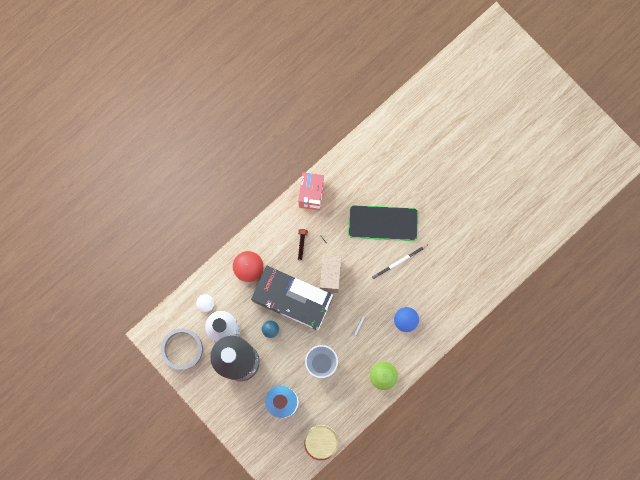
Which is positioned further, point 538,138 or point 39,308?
point 39,308

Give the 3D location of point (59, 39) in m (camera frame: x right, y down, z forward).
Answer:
(-0.785, -0.604, 3.415)

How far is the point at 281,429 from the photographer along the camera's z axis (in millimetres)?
2538

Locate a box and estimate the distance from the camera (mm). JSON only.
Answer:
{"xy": [330, 273], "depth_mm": 2500}

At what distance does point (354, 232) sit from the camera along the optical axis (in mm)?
2595

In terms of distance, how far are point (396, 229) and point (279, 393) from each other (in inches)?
18.92

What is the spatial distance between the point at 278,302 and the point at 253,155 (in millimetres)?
931

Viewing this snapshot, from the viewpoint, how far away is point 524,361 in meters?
3.262

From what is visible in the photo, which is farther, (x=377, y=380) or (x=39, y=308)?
(x=39, y=308)

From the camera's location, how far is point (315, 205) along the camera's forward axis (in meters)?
2.553

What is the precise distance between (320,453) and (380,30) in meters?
1.482

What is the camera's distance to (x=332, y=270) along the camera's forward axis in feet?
8.205

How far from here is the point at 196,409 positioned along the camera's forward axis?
2546 mm

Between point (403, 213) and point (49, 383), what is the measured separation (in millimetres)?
1265

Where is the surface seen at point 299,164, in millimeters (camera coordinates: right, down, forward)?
(-61, -223, 3353)

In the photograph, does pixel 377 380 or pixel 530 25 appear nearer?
pixel 377 380

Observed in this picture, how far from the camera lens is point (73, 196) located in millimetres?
3342

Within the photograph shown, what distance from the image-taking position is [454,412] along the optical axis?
324.1cm
